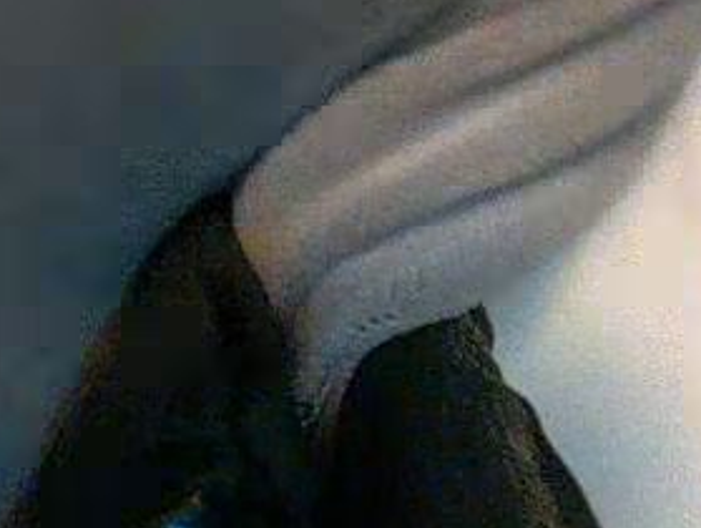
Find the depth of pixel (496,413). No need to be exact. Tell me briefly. It's about 7 cm away.
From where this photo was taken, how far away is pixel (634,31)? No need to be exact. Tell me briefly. Pixel (634,31) sits about 9 cm away.
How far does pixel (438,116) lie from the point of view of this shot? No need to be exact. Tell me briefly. It's 8 cm away.
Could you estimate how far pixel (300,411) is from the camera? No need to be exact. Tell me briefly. Looks like 7 cm.
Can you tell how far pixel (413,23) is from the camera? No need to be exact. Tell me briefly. The camera is 8 cm from pixel (413,23).
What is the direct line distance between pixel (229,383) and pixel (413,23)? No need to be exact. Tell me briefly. I get 3 cm.
